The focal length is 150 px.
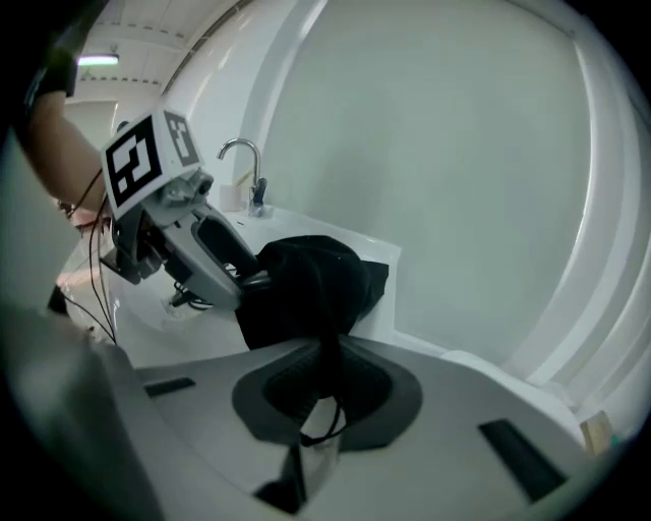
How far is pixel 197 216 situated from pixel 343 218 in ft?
1.742

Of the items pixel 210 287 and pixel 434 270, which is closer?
pixel 210 287

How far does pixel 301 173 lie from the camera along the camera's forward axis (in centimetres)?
62.5

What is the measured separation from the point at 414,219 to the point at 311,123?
1.935 feet

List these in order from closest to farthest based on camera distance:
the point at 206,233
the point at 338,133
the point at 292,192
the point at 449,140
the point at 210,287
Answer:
the point at 210,287
the point at 206,233
the point at 449,140
the point at 338,133
the point at 292,192

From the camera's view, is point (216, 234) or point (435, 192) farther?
point (435, 192)

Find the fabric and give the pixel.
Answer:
[305,285]

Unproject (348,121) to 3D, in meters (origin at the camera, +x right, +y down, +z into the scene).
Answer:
(0.077, -0.541, 0.486)

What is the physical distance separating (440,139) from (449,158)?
7.1 cm

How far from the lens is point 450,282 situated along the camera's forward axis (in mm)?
500

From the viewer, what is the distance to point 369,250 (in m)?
0.418

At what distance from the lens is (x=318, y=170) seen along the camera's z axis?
1.947ft

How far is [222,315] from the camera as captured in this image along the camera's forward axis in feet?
0.538

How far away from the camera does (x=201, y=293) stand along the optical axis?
0.114 m

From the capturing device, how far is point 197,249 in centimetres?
11.0

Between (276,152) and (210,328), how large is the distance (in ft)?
2.567

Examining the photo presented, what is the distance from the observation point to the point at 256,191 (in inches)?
17.35

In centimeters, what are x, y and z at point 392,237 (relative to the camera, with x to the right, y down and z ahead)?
(23.9, -7.9, 55.2)
